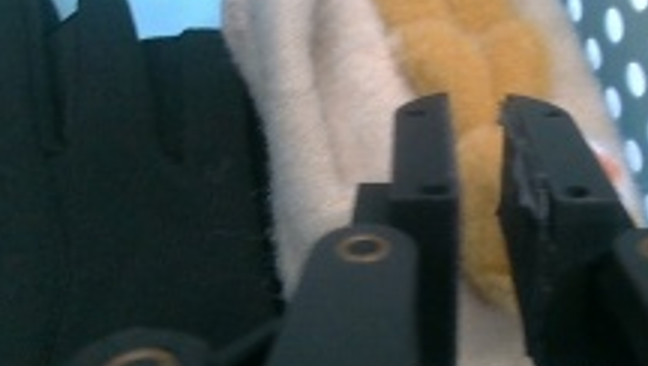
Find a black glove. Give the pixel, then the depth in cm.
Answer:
(25, 199), 16.1 cm

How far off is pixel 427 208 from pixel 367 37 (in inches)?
2.73

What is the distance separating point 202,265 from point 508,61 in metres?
0.083

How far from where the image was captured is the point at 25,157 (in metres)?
0.165

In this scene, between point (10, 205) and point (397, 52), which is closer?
point (397, 52)

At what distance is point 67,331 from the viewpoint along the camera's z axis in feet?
0.498

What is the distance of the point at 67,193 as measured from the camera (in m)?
0.161

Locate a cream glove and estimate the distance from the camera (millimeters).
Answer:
(295, 79), 135 millimeters

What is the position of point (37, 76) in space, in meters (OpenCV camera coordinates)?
(-0.069, -0.027, 0.174)

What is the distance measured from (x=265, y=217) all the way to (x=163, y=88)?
43mm

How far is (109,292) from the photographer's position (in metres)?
0.153

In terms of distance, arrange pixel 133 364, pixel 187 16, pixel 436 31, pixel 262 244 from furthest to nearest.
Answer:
pixel 187 16 > pixel 262 244 > pixel 436 31 > pixel 133 364

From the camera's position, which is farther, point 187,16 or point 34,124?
point 187,16

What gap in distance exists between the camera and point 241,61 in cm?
16.9

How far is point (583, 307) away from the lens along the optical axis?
0.078m

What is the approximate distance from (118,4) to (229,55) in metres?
0.030

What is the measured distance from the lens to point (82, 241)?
0.157 m

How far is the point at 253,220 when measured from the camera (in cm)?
15.6

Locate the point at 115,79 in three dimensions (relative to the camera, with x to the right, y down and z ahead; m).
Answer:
(-0.050, -0.026, 0.170)
